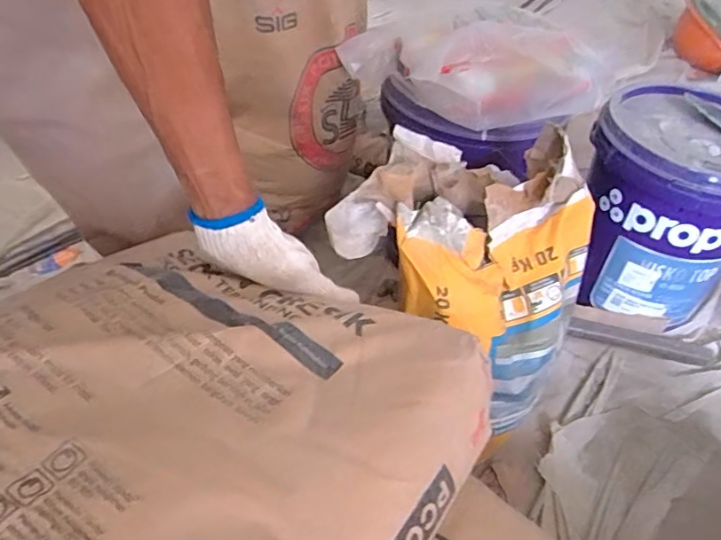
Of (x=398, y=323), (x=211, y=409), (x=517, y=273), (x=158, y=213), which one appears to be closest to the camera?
(x=211, y=409)

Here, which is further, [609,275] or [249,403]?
[609,275]

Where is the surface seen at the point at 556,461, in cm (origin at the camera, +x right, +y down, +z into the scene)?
(28.4, 27.8, 74.4)

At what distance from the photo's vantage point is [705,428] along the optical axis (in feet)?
2.56

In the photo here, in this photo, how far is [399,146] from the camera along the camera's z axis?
714 mm

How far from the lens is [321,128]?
33.97 inches

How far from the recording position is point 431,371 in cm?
36.5

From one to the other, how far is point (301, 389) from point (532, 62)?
1.813 ft

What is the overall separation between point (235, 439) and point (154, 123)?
0.734 feet

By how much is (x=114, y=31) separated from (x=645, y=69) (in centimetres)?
181.4

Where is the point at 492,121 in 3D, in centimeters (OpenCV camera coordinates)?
(18.1, -20.5, 71.6)

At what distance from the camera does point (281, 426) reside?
337 millimetres

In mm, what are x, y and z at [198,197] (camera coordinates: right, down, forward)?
(-121, -55, 425)

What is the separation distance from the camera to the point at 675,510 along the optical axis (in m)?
0.71

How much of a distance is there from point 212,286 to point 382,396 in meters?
0.18

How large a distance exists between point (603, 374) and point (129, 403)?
0.75 meters

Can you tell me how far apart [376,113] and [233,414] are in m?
1.05

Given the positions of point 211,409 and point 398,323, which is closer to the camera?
point 211,409

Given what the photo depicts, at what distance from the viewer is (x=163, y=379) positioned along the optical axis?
0.37 metres

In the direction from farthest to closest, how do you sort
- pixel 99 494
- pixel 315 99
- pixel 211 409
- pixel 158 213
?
pixel 315 99 → pixel 158 213 → pixel 211 409 → pixel 99 494

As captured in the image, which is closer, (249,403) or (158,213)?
(249,403)

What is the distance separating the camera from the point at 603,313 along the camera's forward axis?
0.91 meters

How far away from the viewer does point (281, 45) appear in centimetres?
73.7
